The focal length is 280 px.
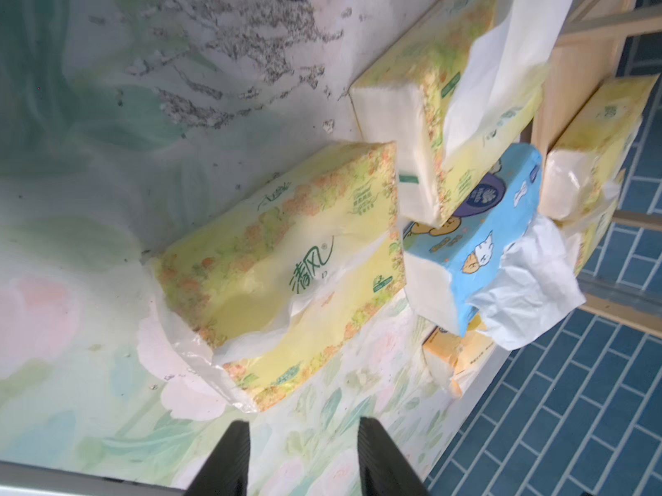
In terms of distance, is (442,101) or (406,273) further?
(406,273)

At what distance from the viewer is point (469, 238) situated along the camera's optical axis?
218mm

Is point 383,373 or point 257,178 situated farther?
point 383,373

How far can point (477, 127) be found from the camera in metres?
0.175

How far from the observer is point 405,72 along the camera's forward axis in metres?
0.142

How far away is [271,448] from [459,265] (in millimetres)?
211

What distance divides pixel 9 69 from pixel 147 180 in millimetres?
47

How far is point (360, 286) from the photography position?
0.158m

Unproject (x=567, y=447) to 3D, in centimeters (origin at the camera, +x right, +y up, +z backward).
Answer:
(49.5, -39.2, -61.2)

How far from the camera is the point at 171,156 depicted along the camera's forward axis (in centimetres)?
11.8

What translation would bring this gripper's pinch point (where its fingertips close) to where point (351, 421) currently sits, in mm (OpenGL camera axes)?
(31, -126, -213)

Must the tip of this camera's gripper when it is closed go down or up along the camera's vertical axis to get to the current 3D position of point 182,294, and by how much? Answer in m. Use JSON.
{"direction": "up", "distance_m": 0.039}

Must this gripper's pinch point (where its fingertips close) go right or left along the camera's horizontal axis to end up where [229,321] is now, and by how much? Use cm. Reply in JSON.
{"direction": "left", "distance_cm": 3.3}

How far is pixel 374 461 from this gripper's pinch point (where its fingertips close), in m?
0.026

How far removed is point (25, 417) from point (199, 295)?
102 mm

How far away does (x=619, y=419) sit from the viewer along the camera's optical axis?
61.2 centimetres

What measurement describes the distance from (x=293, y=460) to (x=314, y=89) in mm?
293

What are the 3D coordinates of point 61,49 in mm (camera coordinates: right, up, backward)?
(-90, 63, -89)

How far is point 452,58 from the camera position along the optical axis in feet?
0.444

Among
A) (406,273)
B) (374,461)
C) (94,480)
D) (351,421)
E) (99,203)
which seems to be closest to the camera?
(374,461)

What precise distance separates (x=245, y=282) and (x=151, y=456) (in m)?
0.139

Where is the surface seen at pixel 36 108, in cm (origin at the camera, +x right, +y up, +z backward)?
(-10.1, 4.5, -8.8)

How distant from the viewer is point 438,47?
141 mm

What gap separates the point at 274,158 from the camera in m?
0.151

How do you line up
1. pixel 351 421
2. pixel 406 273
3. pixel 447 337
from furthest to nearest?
1. pixel 447 337
2. pixel 351 421
3. pixel 406 273

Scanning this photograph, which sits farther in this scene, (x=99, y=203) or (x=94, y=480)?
(x=94, y=480)

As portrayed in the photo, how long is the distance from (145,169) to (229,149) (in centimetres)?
3.8
